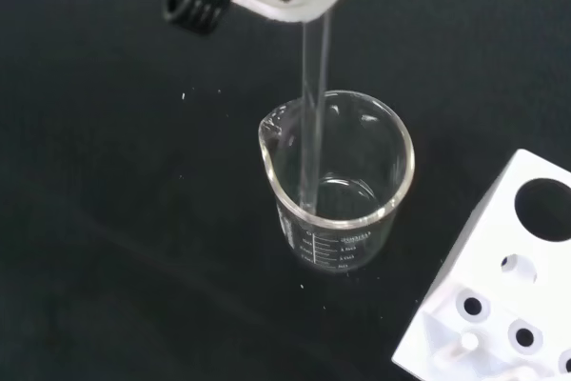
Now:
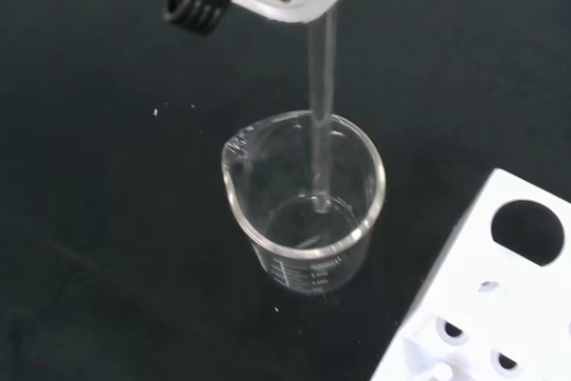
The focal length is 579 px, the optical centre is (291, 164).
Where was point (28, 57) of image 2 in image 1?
[61, 43]
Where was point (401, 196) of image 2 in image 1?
[422, 181]
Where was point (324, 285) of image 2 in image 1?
[350, 261]
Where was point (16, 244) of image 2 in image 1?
[51, 220]
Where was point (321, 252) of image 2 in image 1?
[351, 225]
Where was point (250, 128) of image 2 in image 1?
[283, 107]
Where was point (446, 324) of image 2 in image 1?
[467, 301]
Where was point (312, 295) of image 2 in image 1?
[336, 273]
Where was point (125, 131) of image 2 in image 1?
[155, 115]
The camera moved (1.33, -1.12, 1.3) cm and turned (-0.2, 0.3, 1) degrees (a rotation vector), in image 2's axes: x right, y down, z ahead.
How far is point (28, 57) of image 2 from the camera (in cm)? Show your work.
Same point in image 1: (61, 43)
Lens distortion: small
With the camera's turn undone = (61, 43) rotated by (0.2, -0.3, -1) degrees = (55, 45)
Parallax in x = 55 − 28 = 27 px
Pixels from centre = 55 − 291 = -236 px
Depth = (focal length × move right − pixels from centre × move ahead) ÷ parallax = (579 × 1.33 − (-236) × 1.3) ÷ 27 = (770.07 − (-306.8)) ÷ 27 = 1076.87 ÷ 27 = 39.9 cm
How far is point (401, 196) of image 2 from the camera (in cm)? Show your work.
Same point in image 1: (422, 181)
Lens distortion: small
With the camera's turn undone = (422, 181) rotated by (0.2, -0.3, -1) degrees = (419, 177)
Parallax in y = 177 − 196 = -19 px
Pixels from centre = 177 − 164 = 13 px
Depth = (focal length × move down − pixels from centre × move ahead) ÷ parallax = (579 × (-1.12) − 13 × 1.3) ÷ (-19) = (-648.48 − 16.9) ÷ (-19) = -665.38 ÷ (-19) = 35.0 cm
